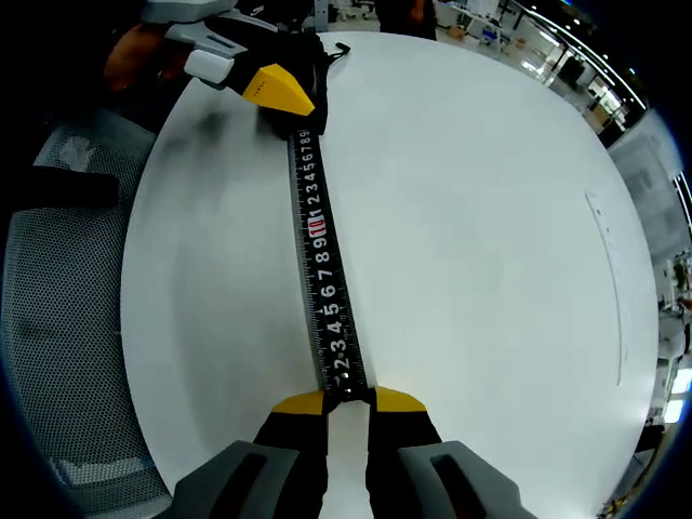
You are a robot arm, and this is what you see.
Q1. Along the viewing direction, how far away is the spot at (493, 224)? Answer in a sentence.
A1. The range from the camera to the spot at (493, 224) is 154 mm.

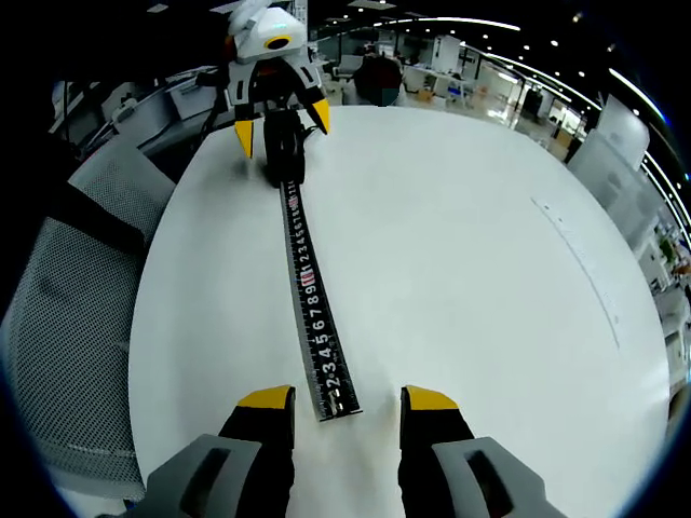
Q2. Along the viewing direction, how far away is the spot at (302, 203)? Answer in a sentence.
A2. The range from the camera to the spot at (302, 203) is 230 mm.

